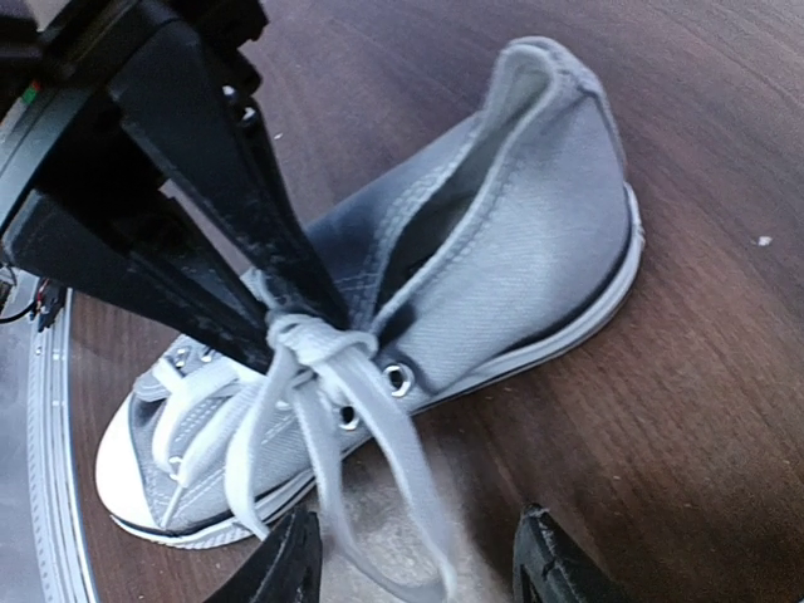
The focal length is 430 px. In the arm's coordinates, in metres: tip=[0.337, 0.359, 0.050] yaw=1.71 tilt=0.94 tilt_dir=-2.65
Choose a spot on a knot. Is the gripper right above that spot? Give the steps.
Knot: at (310, 338)
Spot straight below the gripper: (464, 516)
Error right in the image: about -0.014 m
Error up in the image: about 0.043 m
Image right, in the arm's axes = (cos(yaw), sin(yaw)) = (cos(1.71), sin(1.71)) = (-0.139, 0.990)
Image up, in the arm's axes = (-sin(yaw), cos(yaw)) = (-0.990, -0.139)
Move = error right * image right + error up * image up = -0.014 * (-0.139, 0.990) + 0.043 * (-0.990, -0.139) = (-0.041, -0.020) m
Goal = tip + move = (0.337, 0.359) + (-0.041, -0.020) = (0.296, 0.339) m
Length of the move = sqrt((-0.041)^2 + (-0.020)^2) = 0.046 m
Lined up (within 0.02 m)? 0.046 >= 0.02, so no
